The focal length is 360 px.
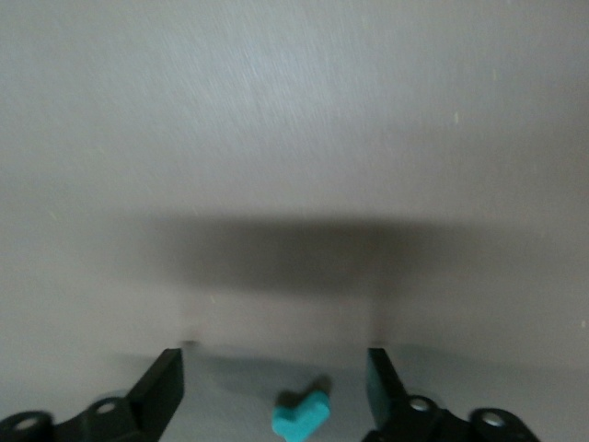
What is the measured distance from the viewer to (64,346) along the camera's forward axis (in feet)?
0.527

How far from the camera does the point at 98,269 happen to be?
154mm

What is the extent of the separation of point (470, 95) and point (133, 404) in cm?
16.7

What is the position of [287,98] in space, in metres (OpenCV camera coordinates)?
(-0.004, -0.050, 0.142)

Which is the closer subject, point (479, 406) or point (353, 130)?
point (353, 130)

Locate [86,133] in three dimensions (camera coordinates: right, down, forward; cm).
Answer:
(-8.6, -3.8, 14.5)

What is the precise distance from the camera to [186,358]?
162 millimetres

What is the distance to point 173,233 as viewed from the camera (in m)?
0.152

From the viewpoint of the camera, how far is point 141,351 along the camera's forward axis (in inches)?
6.33

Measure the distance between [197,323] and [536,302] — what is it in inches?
5.90

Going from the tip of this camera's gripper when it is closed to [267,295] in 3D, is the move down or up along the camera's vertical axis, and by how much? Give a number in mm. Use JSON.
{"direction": "up", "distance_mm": 32}

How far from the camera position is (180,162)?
147 millimetres

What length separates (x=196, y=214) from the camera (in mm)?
150

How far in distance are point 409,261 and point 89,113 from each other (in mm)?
146

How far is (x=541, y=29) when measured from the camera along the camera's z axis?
13.7 centimetres

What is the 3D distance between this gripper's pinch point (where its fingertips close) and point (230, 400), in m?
0.028

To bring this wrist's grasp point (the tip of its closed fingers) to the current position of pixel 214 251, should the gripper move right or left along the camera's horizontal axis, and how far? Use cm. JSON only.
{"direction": "left", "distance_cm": 2.5}

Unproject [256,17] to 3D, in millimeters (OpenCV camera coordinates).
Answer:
(-16, -80, 137)

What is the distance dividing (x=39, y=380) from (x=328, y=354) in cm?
13.4

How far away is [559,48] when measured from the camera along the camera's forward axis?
138mm

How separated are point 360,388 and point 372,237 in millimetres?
71

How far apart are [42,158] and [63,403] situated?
11.3cm

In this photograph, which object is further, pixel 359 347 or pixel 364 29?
pixel 359 347

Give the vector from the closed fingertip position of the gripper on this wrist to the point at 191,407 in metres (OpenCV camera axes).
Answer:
(-0.039, 0.023, 0.001)
